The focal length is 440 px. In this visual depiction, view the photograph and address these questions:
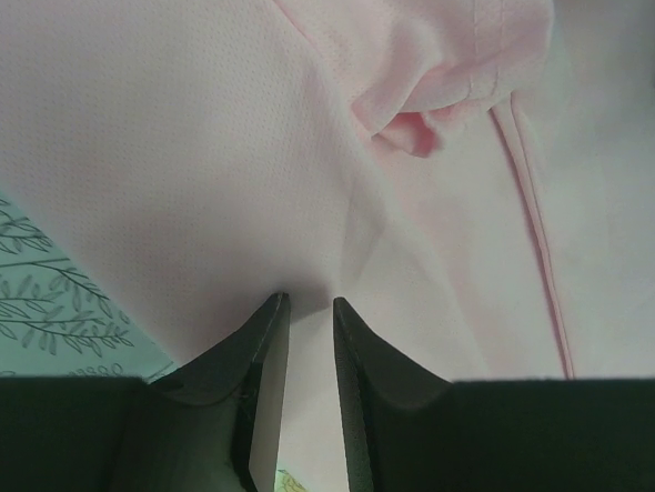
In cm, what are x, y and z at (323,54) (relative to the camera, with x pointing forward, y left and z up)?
(12.4, 0.1, 5.4)

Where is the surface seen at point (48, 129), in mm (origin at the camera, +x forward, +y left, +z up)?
(105, 69, 29)

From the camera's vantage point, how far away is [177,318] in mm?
135

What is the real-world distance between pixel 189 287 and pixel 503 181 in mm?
120

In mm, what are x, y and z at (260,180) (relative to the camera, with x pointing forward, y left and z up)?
(129, 20, 19)

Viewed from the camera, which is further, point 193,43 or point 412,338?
point 412,338

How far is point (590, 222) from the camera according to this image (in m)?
0.192

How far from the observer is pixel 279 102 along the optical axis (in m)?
0.122

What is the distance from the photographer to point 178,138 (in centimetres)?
11.6

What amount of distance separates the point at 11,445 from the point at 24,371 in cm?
12.2

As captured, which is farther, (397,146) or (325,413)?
(325,413)

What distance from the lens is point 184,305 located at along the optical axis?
0.135 metres

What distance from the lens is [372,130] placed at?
135 millimetres

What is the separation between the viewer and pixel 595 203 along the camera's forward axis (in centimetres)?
18.9

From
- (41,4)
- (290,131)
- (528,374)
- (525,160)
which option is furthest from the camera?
(528,374)

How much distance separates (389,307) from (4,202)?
12.7cm

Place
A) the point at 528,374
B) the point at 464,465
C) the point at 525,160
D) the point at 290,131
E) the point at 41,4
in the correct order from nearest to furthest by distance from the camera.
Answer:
the point at 464,465
the point at 41,4
the point at 290,131
the point at 525,160
the point at 528,374

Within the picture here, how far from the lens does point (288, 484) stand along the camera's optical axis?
0.191 meters

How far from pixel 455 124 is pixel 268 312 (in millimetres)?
86

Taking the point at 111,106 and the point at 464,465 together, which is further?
the point at 111,106

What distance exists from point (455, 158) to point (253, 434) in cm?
12.1

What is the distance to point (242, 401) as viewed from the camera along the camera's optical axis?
6.3 centimetres

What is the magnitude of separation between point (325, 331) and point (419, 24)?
0.344 feet
